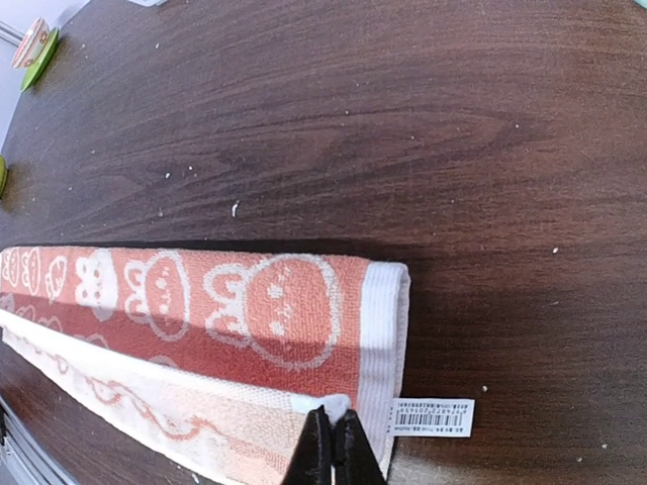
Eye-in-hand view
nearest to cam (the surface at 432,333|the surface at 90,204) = the surface at 432,333
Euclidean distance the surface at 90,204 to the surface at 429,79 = 10.7 inches
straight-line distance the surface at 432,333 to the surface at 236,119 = 6.1 inches
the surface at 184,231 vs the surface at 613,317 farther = the surface at 184,231
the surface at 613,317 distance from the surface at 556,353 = 1.1 inches
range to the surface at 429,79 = 5.8 inches
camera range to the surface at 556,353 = 4.2 inches
